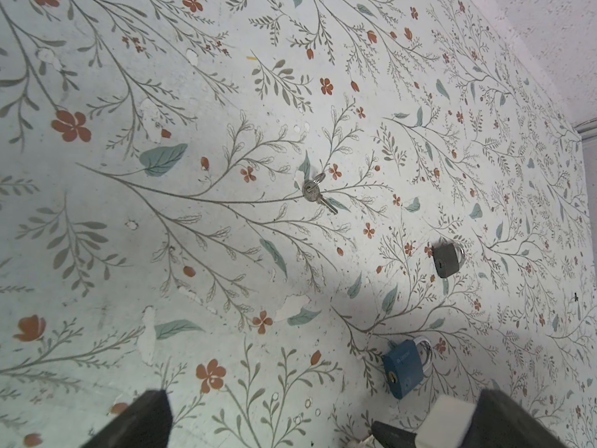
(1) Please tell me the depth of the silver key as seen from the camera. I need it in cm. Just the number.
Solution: 28.5
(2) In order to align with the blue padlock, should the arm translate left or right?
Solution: right
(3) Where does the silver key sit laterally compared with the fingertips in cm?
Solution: left 0.9
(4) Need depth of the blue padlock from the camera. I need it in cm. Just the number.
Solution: 29.8
